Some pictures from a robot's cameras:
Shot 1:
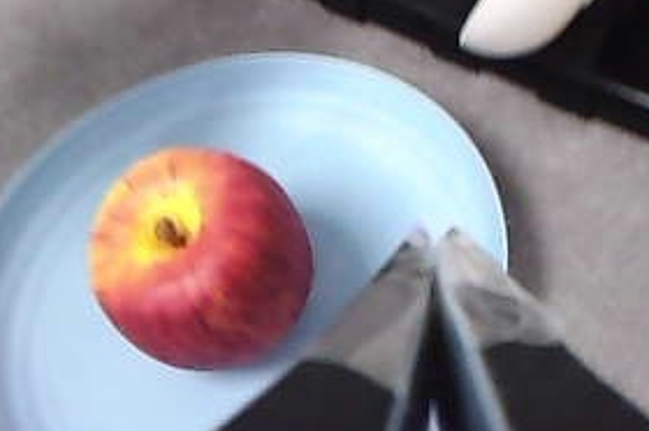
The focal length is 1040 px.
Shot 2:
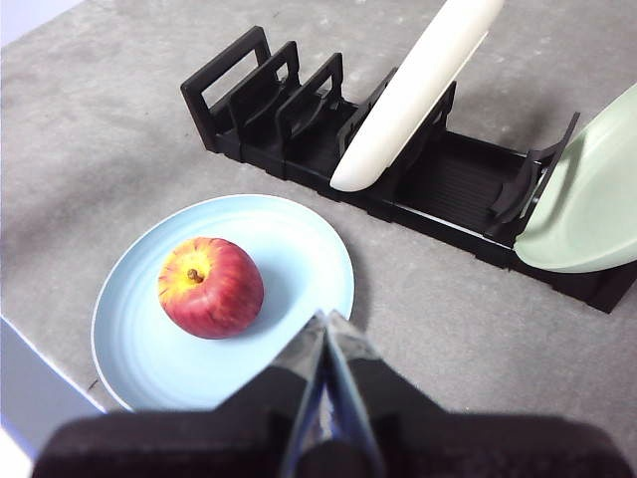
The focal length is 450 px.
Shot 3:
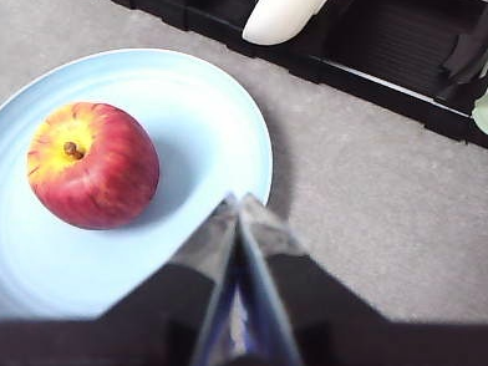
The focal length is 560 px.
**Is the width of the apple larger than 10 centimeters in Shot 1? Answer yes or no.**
no

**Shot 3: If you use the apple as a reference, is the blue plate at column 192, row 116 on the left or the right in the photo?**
right

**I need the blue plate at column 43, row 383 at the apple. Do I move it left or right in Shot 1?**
right

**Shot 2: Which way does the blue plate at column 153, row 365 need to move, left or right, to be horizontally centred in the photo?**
right

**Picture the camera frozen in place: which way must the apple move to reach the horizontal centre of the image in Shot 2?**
right

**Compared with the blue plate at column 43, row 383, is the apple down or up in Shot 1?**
up

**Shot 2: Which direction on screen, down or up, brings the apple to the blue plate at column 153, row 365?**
down

